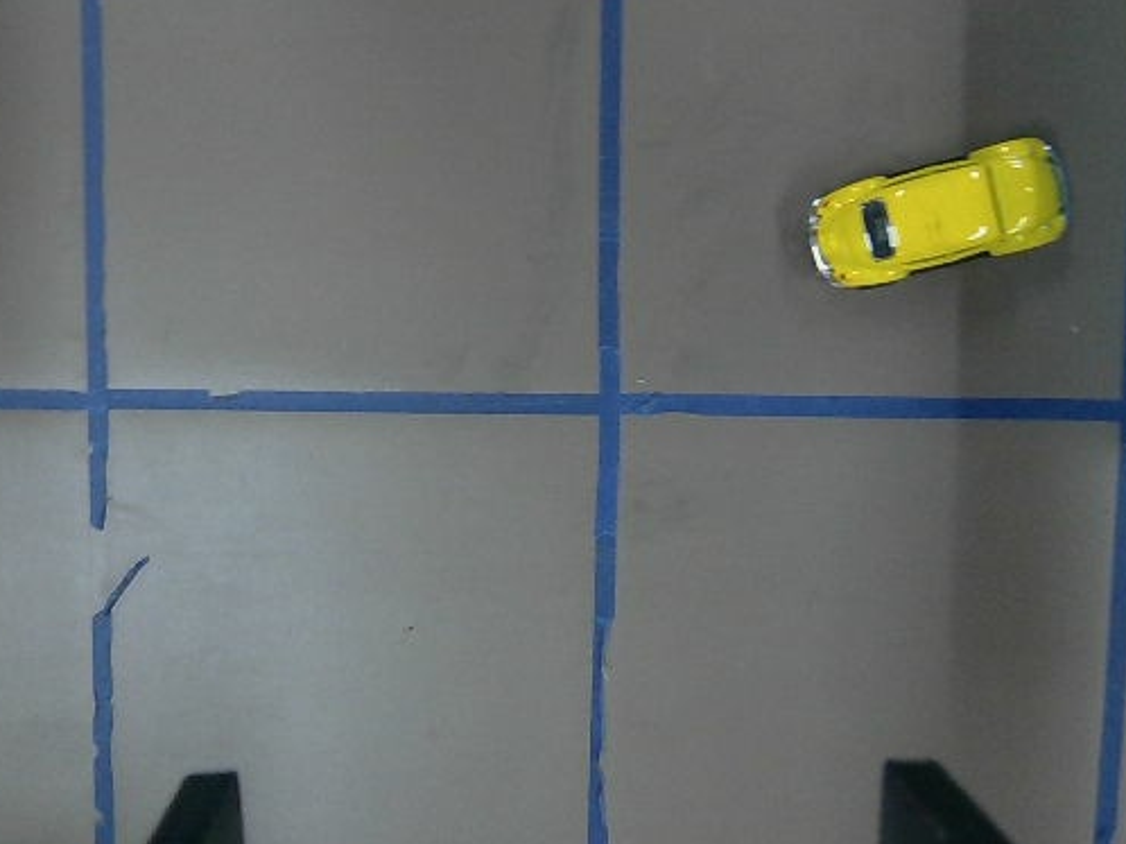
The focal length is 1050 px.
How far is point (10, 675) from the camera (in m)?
0.525
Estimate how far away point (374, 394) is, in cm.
50.2
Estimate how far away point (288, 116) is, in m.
0.494
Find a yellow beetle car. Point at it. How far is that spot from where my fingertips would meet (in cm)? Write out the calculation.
Where the fingertips would meet: pixel (557, 795), depth ≈ 16.0 cm
Yellow beetle car: pixel (882, 229), depth ≈ 45.3 cm
Forward = object depth - fingertip depth = 45.3 - 16.0 = 29.3 cm
Right of the fingertips ≈ 16.1 cm
Down from the fingertips ≈ -13.5 cm
Straight-line distance = √(forward² + right² + down²) = √(29.3² + 16.1² + (-13.5)²) = 36.1 cm
